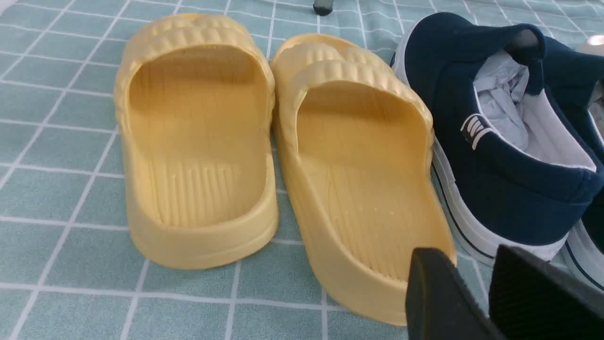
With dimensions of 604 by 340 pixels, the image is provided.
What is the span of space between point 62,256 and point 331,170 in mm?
156

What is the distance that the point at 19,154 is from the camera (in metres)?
0.256

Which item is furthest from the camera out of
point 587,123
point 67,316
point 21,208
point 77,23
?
point 77,23

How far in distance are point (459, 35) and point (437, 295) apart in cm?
23.8

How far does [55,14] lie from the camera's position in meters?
0.366

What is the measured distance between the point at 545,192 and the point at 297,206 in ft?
0.415

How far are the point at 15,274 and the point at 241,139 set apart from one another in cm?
13.8

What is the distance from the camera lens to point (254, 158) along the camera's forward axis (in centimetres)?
25.5

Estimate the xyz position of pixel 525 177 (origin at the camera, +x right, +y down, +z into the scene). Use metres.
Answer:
(0.111, 0.001, 0.216)

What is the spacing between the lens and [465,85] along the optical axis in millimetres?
261

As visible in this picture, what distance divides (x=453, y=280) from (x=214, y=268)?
15.4 cm

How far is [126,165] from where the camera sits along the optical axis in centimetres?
23.0

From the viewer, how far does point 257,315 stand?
8.33 inches

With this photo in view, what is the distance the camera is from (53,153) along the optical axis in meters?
0.261

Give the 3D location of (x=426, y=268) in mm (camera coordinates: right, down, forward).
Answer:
(29, 22, 102)

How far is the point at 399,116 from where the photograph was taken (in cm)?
27.5

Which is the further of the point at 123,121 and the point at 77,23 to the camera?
the point at 77,23

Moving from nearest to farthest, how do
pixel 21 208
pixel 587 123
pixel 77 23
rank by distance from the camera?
pixel 21 208 → pixel 587 123 → pixel 77 23

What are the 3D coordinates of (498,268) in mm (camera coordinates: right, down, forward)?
(51, 25, 112)

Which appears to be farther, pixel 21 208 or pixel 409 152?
pixel 409 152

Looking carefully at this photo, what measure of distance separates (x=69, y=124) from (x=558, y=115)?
0.307 meters

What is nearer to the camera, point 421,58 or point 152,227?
point 152,227

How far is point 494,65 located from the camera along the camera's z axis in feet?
0.923
